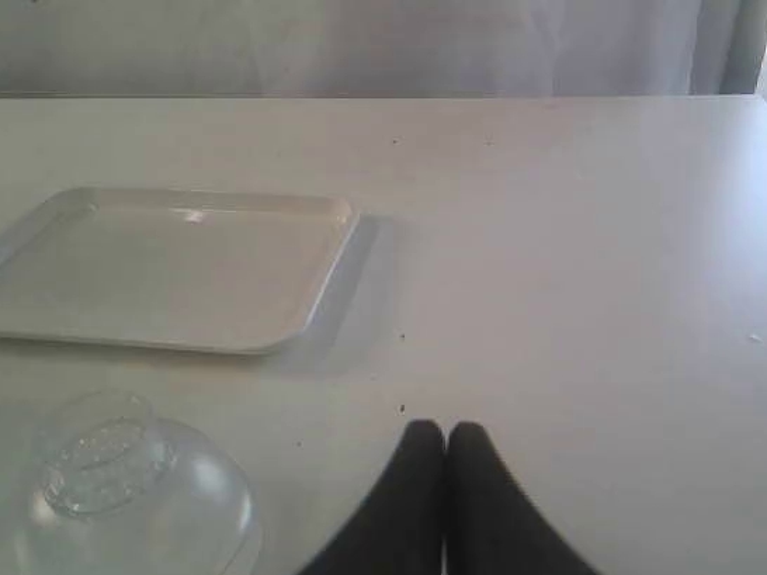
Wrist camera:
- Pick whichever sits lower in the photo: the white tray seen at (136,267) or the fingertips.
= the fingertips
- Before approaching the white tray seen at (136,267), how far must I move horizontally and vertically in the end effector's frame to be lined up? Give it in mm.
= left 193 and down 61
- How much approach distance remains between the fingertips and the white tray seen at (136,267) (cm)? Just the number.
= 33.7
